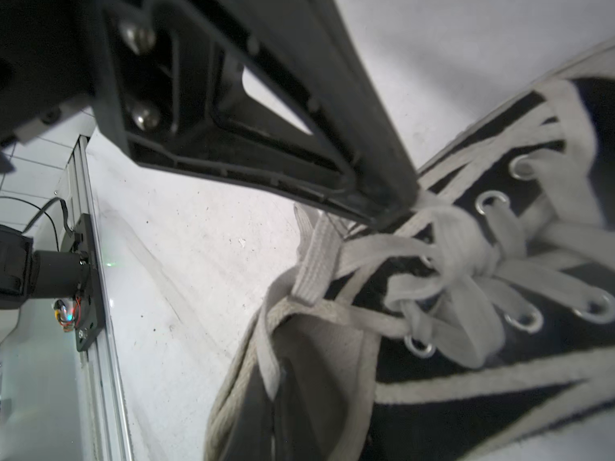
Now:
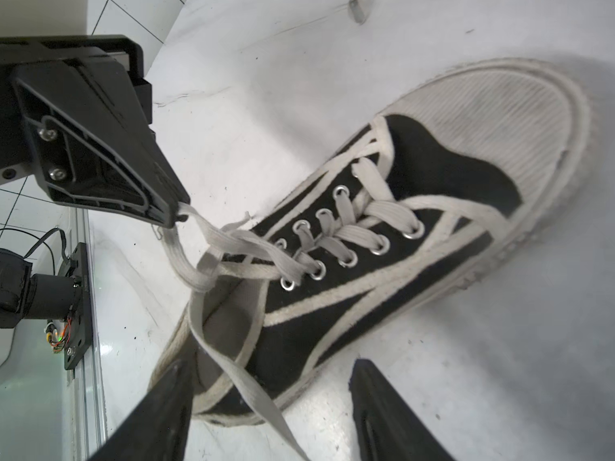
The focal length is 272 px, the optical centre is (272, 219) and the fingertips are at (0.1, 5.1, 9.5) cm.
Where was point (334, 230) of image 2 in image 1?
[494, 266]
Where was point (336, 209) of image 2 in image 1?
[490, 229]
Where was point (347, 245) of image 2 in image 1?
[525, 296]
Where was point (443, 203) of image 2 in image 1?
out of view
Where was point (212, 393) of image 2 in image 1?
out of view
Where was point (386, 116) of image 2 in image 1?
[574, 80]
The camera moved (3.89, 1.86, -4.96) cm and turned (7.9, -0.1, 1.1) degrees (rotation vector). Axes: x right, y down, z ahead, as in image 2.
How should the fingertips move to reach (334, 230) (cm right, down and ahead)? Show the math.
In image 1: (494, 266)
Lens distortion: small
Without the rotation = (494, 266) rotated by (-7.9, 0.1, -1.1) degrees = (503, 301)
Disparity in x = 503 - 334 = 169 px
Pixels from centre = 503 - 272 = 231 px
Depth = (focal length * move right - pixels from centre * move ahead) / disparity = (272 * 3.89 - 231 * (-4.96)) / 169 = (1058.08 - (-1145.76)) / 169 = 2203.84 / 169 = 13.0 cm
Right of the camera = (x - centre x) * depth / focal length = (334 - 272) * 13.0 / 272 = 3.0 cm
Down from the camera = (y - centre y) * depth / focal length = (230 - 219) * 13.0 / 272 = 0.5 cm
From the fingertips = (right, down, depth) - fingertips = (3.0, 0.5, 13.0) - (0.1, 5.1, 9.5) = (2.9, -4.6, 3.5) cm
Would closing now pinch that exact spot? no
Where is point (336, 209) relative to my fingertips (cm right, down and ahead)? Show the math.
In image 1: (490, 229)
Lens distortion: small
Without the rotation = (490, 229) rotated by (-7.9, 0.1, -1.1) degrees = (494, 263)
Disparity in x = 494 - 336 = 158 px
Pixels from centre = 494 - 272 = 222 px
Depth = (focal length * move right - pixels from centre * move ahead) / disparity = (272 * 3.89 - 222 * (-4.96)) / 158 = (1058.08 - (-1101.12)) / 158 = 2159.2 / 158 = 13.7 cm
Right of the camera = (x - centre x) * depth / focal length = (336 - 272) * 13.7 / 272 = 3.2 cm
Down from the camera = (y - centre y) * depth / focal length = (209 - 219) * 13.7 / 272 = -0.5 cm
From the fingertips = (right, down, depth) - fingertips = (3.2, -0.5, 13.7) - (0.1, 5.1, 9.5) = (3.1, -5.6, 4.2) cm
Would closing now pinch that exact spot? no
